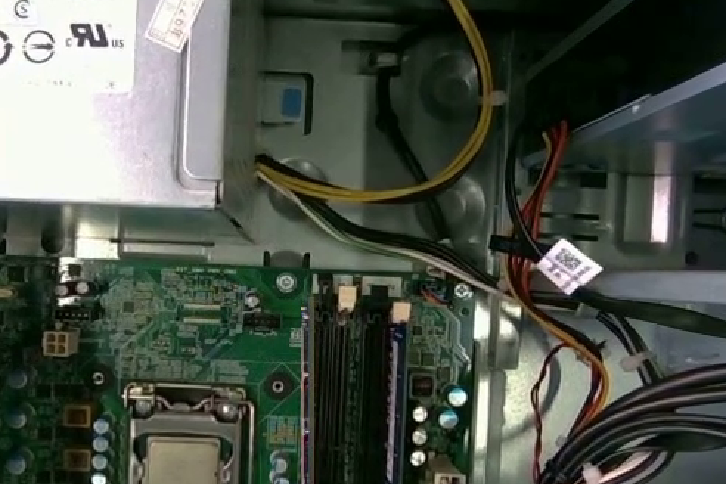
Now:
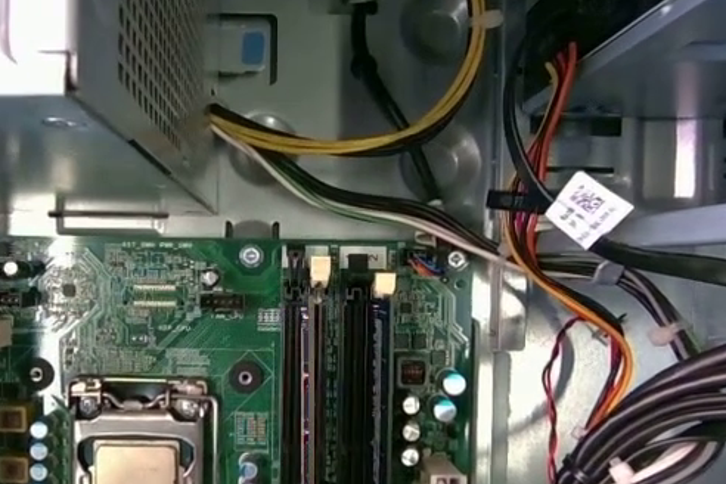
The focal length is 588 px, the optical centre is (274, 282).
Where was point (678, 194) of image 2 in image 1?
[653, 239]
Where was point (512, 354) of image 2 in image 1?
[507, 372]
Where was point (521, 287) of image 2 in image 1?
[516, 314]
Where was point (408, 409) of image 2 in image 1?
[417, 417]
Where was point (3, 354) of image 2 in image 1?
[70, 360]
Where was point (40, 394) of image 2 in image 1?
[101, 395]
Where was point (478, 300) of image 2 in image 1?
[479, 324]
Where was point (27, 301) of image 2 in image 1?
[94, 316]
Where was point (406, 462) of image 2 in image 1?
[414, 462]
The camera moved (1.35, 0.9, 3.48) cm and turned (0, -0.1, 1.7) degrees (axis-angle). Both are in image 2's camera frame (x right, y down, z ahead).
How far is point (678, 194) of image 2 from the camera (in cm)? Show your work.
Match in image 1: (653, 239)
Lens distortion: small
With the camera's turn undone = (653, 239) rotated by (0, 0.1, -1.7) degrees = (653, 228)
Parallax in y = 228 − 194 = 34 px
Pixels from centre = 228 − 282 = -54 px
Depth = (focal length × move down − pixels from centre × move ahead) ÷ parallax = (588 × 0.9 − (-54) × 3.48) ÷ 34 = (529.2 − (-187.92)) ÷ 34 = 717.12 ÷ 34 = 21.1 cm
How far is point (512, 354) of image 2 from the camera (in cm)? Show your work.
Match in image 1: (507, 372)
Lens distortion: small
With the camera's turn undone = (507, 372) rotated by (0, 0.1, -1.7) degrees = (511, 365)
Parallax in y = 365 − 354 = 11 px
Pixels from centre = 365 − 282 = 83 px
Depth = (focal length × move down − pixels from centre × move ahead) ÷ parallax = (588 × 0.9 − 83 × 3.48) ÷ 11 = (529.2 − 288.84) ÷ 11 = 240.36 ÷ 11 = 21.9 cm
